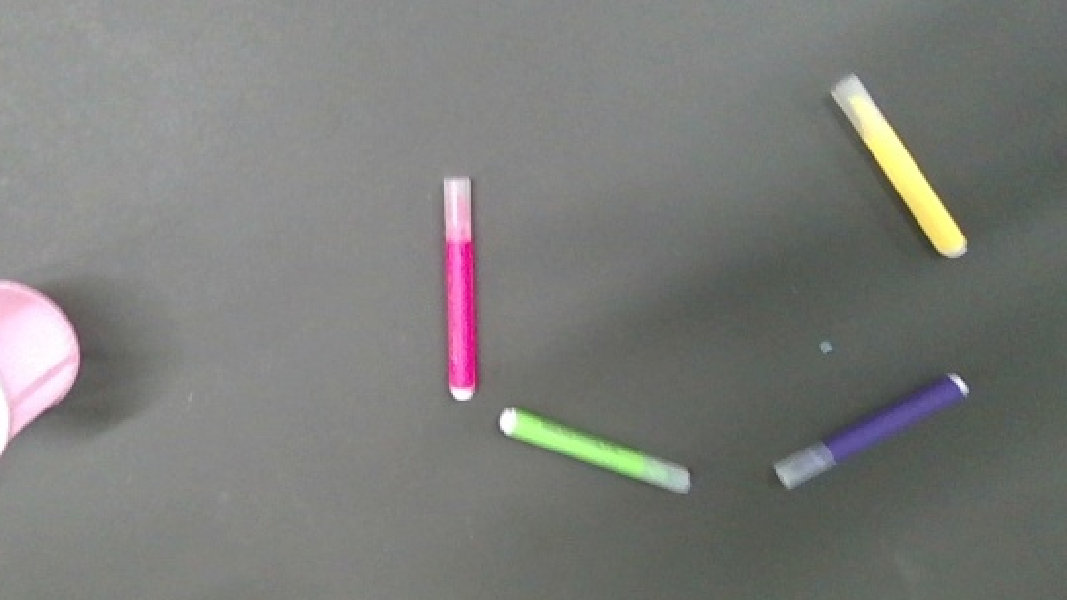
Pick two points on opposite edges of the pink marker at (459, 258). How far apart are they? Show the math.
Actual size: about 13.4 cm
Endpoints: (457, 178), (463, 399)
Size in the image = sqrt((463 - 457)^2 + (399 - 178)^2) = 221 px
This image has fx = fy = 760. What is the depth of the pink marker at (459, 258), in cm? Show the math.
Depth = focal length * actual size / size in the image = 760 * 13.4 / 221 = 46.1 cm
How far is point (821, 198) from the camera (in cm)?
45.6
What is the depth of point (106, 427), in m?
0.47
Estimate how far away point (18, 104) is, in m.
0.41
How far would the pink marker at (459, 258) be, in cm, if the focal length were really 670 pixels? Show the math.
Depth = focal length * actual size / size in the image = 670 * 13.4 / 221 = 40.6 cm
